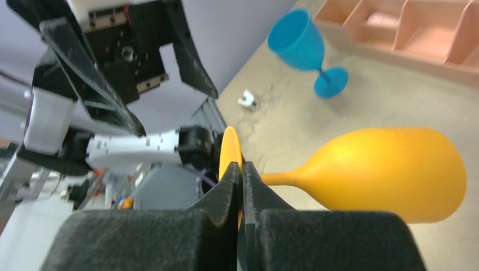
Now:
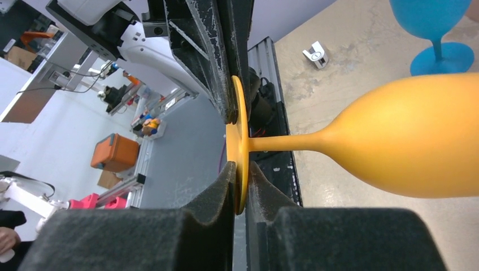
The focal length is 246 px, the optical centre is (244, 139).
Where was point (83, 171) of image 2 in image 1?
out of view
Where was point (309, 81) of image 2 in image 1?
[250, 122]
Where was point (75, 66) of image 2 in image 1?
[33, 174]
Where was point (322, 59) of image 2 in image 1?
[254, 103]
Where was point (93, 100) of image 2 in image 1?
[53, 206]
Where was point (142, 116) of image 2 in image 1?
[113, 201]
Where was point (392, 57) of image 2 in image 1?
[301, 87]
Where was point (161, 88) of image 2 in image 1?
[126, 168]
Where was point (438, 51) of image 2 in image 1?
[325, 76]
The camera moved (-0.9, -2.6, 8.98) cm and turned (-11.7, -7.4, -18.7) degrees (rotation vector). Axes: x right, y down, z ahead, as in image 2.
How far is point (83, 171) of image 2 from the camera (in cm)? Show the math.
In image 1: out of view, so can't triangulate
Depth ≈ 240.8 cm
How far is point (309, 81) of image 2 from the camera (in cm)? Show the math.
In image 1: (250, 122)
Lens distortion: small
With the camera's turn undone = (250, 122) rotated by (11.7, 7.4, 18.7) degrees = (296, 79)
Disparity in x = 296 - 309 = -13 px
Pixels from centre = 296 - 244 = 52 px
Depth = (focal length · move right - pixels from centre · move ahead) / disparity = (246 · (-0.9) - 52 · 8.98) / (-13) = (-221.4 - 466.96) / (-13) = -688.36 / (-13) = 53.0 cm
